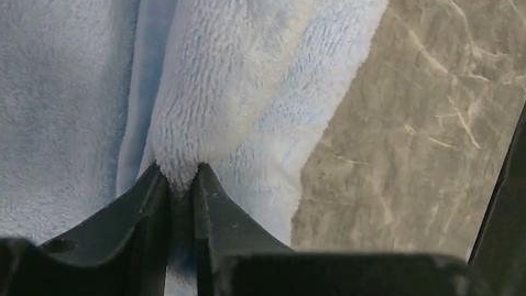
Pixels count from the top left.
forward gap from the fingertips along the approach axis to the blue towel at column 73, row 19 = 3.6 cm
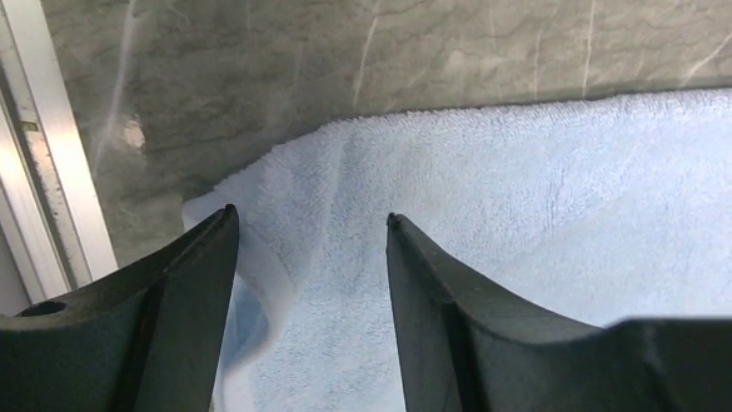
forward gap from the fingertips along the approach axis to the towel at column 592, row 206 = 4.7 cm
